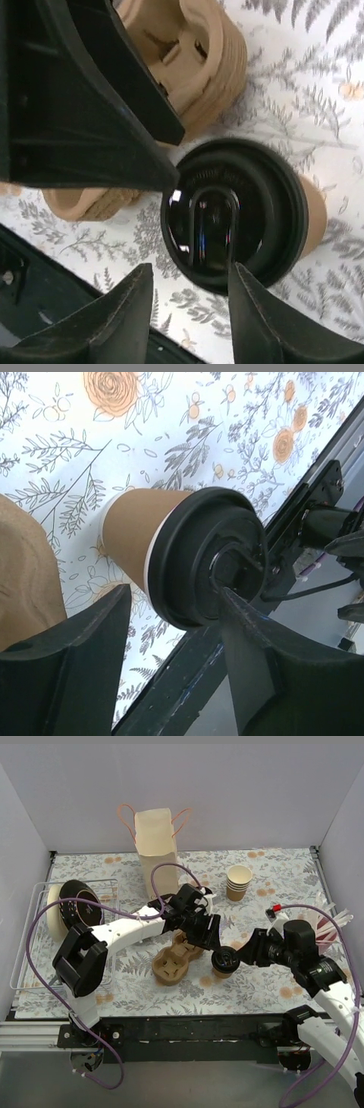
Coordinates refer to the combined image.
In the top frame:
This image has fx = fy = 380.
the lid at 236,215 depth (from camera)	189 mm
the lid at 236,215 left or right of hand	right
